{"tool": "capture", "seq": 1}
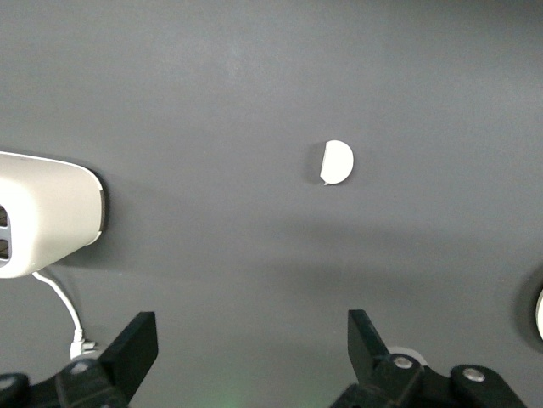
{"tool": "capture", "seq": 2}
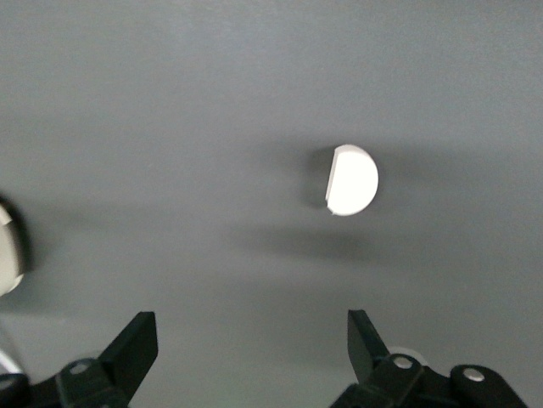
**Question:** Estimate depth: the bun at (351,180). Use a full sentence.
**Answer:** The estimated depth of the bun at (351,180) from the camera is 0.300 metres.

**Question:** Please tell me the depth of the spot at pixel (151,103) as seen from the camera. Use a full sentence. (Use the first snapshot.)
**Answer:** By my estimate, the spot at pixel (151,103) is 0.501 metres from the camera.

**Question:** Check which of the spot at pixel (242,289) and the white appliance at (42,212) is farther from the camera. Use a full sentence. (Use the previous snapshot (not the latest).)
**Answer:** Between the spot at pixel (242,289) and the white appliance at (42,212), the greater distance from the camera belongs to the spot at pixel (242,289).

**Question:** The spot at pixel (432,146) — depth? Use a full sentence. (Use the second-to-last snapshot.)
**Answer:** The distance between the lens and the spot at pixel (432,146) is 0.491 metres.

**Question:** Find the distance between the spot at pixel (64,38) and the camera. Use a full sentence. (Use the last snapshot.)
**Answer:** The camera is separated from the spot at pixel (64,38) by 0.300 metres.

